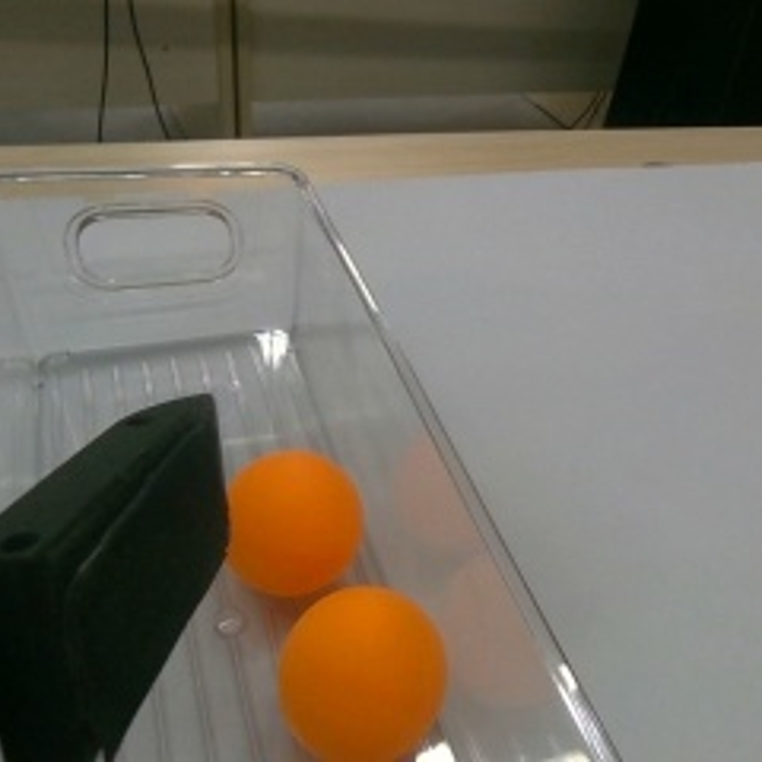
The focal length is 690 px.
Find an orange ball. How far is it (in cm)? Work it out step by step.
Location: (296, 509)
Opposite edges: (295, 452), (295, 595)
Span in the image = 595 − 452 = 143 px
Physical span ≈ 3.8 cm
Depth = focal length × physical span / span in the image = 690 × 3.8 / 143 = 18.3 cm
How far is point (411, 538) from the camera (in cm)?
20.7
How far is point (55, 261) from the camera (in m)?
0.23
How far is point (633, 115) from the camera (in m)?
1.52
